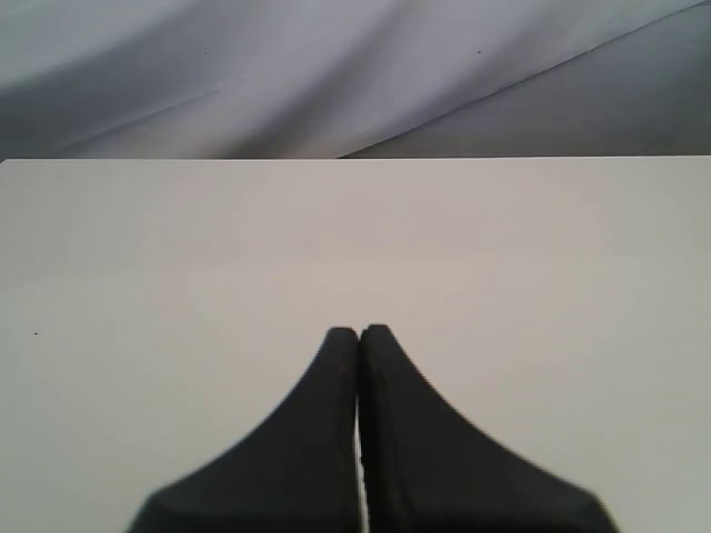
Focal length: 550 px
Query: What's the camera's distance to the surface at (304,262) (mm)? Roughly is fine.
Result: about 489 mm
Query: Looking at this photo, what's the depth of the surface at (230,17) (mm)? Roughly is fine.
Result: about 830 mm
Query: The surface at (73,416) is it farther from camera than the surface at (620,224)? Return a boolean.
Result: false
